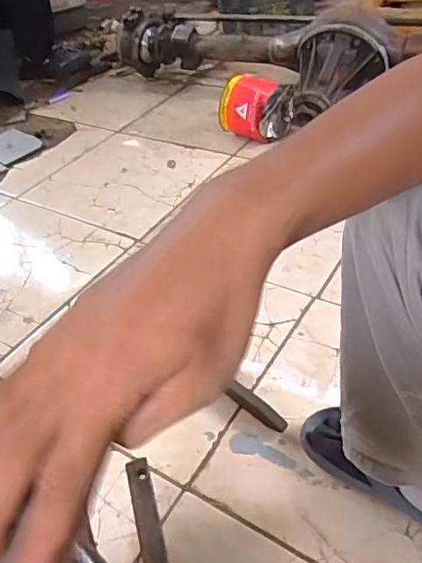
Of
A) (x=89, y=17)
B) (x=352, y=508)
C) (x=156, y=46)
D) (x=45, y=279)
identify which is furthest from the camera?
(x=89, y=17)

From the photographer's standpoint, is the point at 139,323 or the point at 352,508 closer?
the point at 139,323

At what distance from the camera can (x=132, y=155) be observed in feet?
4.647

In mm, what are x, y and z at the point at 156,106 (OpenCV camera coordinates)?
(-182, -581, 1680)

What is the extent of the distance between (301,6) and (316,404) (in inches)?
70.78

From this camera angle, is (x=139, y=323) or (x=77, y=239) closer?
(x=139, y=323)

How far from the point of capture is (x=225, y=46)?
1.600 m

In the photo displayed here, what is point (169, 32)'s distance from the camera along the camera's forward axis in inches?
65.15

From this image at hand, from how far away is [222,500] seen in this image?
67.3cm

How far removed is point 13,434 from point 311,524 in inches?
20.88

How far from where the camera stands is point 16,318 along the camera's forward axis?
0.973m

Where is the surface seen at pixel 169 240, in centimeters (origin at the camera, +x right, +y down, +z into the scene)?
(-1.9, -1.9, 22.6)

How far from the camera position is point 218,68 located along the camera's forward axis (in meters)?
1.842

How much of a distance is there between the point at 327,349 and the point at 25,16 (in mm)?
1673

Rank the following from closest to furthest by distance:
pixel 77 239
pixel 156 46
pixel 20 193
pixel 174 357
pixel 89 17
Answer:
pixel 174 357 < pixel 77 239 < pixel 20 193 < pixel 156 46 < pixel 89 17

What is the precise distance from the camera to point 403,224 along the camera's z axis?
33.6 cm

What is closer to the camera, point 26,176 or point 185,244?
point 185,244

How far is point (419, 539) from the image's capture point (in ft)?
2.035

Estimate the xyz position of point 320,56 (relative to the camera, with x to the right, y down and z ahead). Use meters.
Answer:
(0.295, -0.619, 1.407)

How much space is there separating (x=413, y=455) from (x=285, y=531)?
0.204 m

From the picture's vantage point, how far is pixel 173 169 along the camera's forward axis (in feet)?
4.452

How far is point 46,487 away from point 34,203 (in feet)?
3.934

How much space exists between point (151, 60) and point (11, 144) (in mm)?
598
